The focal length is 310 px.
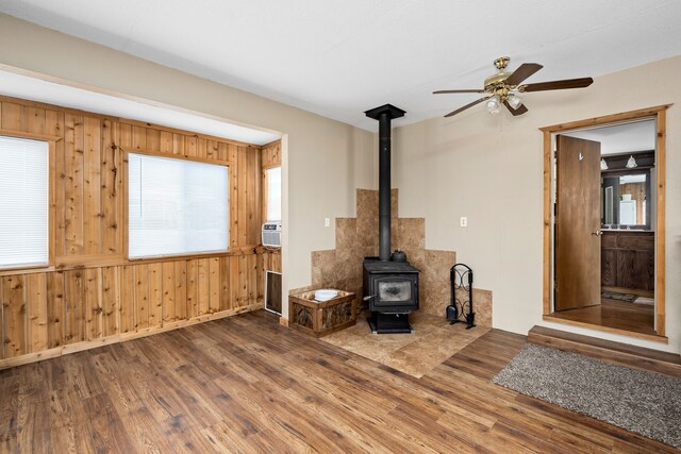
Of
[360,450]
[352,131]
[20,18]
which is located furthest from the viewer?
[352,131]

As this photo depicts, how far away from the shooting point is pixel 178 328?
376cm

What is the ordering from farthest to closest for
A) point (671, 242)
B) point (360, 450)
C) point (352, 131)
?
point (352, 131) > point (671, 242) > point (360, 450)

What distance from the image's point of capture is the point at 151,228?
12.0 feet

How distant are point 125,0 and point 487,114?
3.54 metres

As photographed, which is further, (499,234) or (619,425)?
(499,234)

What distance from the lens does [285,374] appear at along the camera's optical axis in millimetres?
2574

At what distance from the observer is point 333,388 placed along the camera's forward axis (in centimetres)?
236

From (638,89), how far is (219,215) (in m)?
4.75

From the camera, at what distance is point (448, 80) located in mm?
3086

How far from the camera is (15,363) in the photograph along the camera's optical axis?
9.16 feet

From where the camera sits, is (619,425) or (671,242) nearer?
(619,425)

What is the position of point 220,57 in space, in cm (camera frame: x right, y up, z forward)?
(-103, 145, 267)

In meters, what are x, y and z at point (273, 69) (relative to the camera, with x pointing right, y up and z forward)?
(-0.62, 1.47, 2.89)

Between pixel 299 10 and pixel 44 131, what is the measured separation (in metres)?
2.78

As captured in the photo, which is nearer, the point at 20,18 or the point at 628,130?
the point at 20,18

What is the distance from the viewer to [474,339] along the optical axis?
3305mm

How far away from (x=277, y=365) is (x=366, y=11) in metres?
2.85

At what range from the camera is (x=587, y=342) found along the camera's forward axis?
116 inches

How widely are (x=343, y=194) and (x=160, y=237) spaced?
2376 mm

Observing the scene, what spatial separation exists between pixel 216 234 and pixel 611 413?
4275 mm

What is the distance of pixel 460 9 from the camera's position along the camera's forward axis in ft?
6.75

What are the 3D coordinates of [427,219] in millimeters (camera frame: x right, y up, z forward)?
(1197, 103, 4285)
